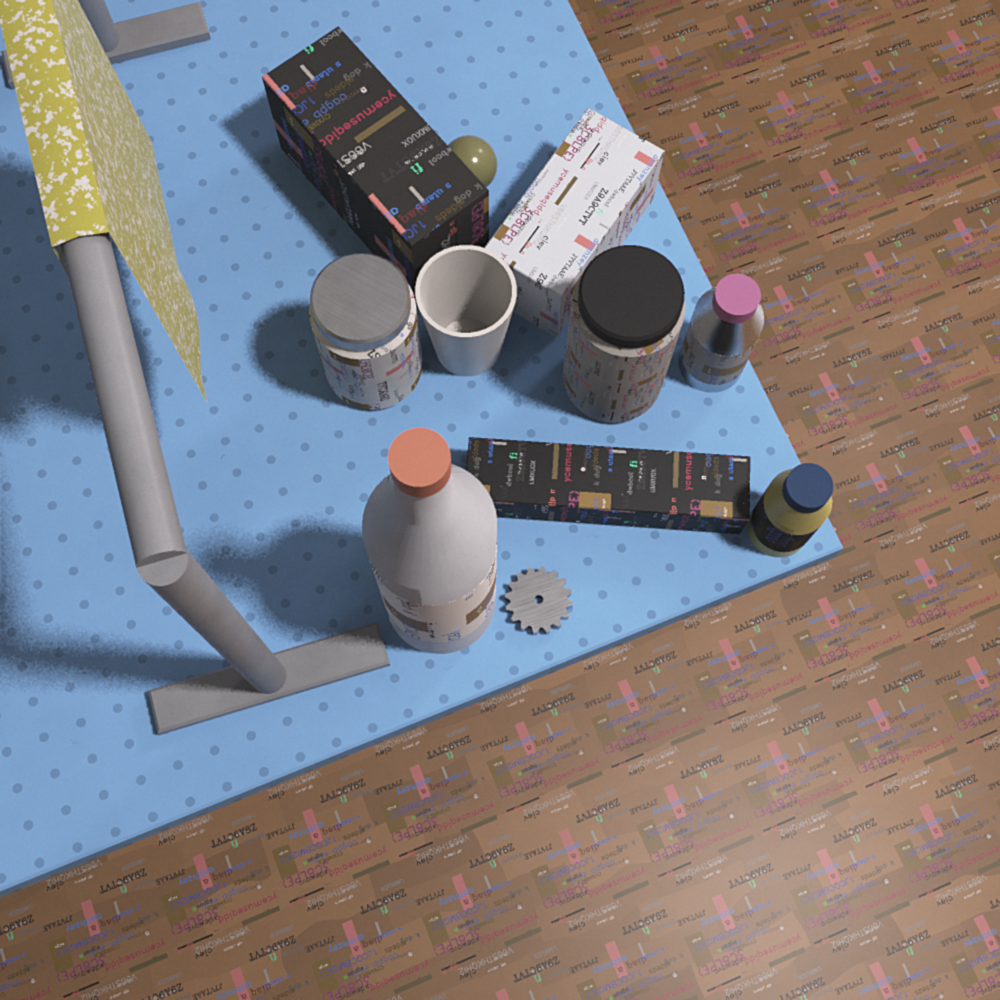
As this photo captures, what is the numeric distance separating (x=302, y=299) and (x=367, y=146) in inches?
5.11

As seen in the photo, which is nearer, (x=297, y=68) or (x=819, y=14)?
(x=297, y=68)

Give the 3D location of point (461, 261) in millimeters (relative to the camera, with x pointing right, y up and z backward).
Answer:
(-27, 164, -912)

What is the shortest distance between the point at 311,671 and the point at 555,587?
17.6 centimetres

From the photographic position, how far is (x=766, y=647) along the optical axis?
185.4 cm

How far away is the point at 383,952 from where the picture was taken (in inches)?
68.08

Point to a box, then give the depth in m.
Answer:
(575, 215), 0.932 m

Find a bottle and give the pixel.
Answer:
[432, 545]

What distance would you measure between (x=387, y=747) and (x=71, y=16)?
4.078 ft

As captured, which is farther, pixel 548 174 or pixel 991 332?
pixel 991 332

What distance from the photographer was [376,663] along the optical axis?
894 millimetres

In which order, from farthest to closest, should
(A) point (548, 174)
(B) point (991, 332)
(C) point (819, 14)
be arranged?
(C) point (819, 14) > (B) point (991, 332) > (A) point (548, 174)

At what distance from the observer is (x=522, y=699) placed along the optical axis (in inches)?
72.03

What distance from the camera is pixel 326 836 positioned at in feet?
5.82

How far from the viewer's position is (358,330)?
2.799 ft

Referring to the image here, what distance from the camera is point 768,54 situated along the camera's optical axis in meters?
2.15

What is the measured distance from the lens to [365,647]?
0.90m

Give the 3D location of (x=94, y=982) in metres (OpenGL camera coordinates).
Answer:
(-0.525, -0.625, -1.715)

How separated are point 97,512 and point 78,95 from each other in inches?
13.79
